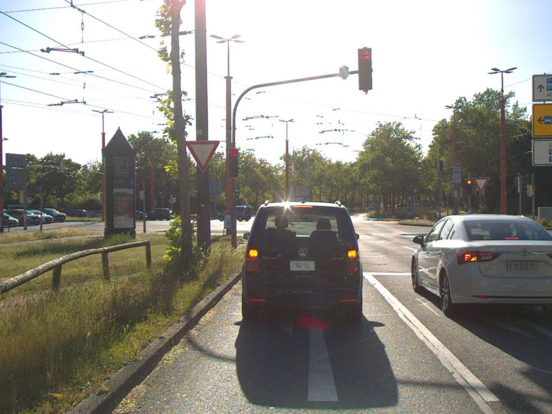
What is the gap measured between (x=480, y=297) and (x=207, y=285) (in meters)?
5.13

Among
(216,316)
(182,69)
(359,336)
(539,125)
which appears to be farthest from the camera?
(539,125)

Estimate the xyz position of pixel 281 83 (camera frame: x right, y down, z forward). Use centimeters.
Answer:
(15, -349, 1774)

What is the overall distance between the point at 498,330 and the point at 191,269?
654cm

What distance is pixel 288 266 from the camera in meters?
7.62

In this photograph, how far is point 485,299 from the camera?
26.2ft

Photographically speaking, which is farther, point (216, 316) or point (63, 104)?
point (63, 104)

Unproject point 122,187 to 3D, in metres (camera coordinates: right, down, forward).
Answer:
(-7.60, -0.93, 30.25)

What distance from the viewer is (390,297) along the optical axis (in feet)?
34.3

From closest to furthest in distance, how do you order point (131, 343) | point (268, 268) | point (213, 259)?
1. point (131, 343)
2. point (268, 268)
3. point (213, 259)

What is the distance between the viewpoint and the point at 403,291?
1139cm

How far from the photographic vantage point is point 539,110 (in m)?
21.9

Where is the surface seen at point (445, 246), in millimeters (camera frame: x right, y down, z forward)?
(2623, 581, 9141)

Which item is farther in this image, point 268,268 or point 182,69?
point 182,69

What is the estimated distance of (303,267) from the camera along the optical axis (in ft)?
26.1

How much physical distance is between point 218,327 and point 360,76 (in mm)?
10673

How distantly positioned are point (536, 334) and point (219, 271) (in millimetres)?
7267

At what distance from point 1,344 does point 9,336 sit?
175mm

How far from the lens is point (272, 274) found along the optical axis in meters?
8.02

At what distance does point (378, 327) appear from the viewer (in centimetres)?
788

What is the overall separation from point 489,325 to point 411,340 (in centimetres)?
161

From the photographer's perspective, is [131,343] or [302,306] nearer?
[131,343]

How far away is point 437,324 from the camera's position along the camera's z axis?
8.04 m
